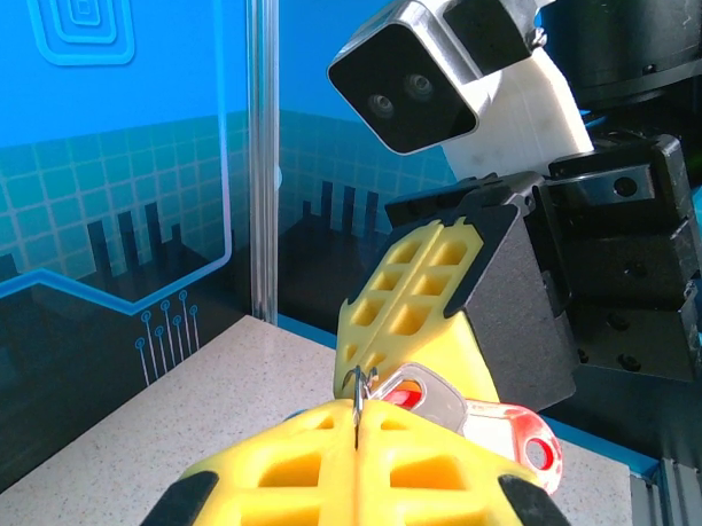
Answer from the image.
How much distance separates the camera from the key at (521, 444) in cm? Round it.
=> approximately 10 centimeters
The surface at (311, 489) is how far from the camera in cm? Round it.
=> approximately 6 centimeters
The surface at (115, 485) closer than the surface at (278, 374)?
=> yes
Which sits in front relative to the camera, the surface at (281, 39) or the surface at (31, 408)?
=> the surface at (31, 408)
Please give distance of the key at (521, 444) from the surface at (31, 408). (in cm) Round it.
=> approximately 64 centimeters
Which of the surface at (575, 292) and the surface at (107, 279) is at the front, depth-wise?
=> the surface at (575, 292)
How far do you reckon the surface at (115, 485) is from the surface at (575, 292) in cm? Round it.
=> approximately 62 centimeters
